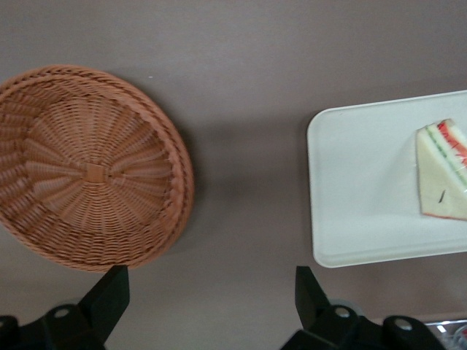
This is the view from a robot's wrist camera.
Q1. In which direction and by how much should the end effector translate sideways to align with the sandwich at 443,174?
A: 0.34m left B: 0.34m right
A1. B

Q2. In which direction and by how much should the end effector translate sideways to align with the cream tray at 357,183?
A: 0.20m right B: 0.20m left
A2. A

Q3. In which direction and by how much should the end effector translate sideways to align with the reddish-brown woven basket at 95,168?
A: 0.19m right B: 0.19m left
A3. B

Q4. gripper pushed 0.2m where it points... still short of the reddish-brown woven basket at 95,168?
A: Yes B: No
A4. A

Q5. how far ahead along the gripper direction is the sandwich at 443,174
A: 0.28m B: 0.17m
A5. A

